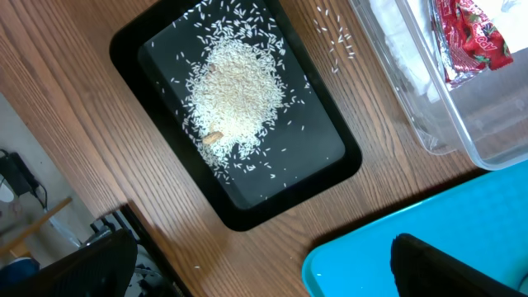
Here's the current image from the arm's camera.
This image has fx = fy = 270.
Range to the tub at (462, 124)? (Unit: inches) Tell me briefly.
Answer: I'd estimate 9.1 inches.
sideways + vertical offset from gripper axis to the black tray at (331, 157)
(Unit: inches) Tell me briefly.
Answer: You'd move 3.3 inches to the right and 3.5 inches down.
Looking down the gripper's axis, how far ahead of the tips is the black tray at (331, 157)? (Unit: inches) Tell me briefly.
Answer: I'd say 9.3 inches.
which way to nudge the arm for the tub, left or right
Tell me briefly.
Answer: Right, judging by the image.
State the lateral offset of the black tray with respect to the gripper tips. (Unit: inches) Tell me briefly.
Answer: It's 3.3 inches to the right.
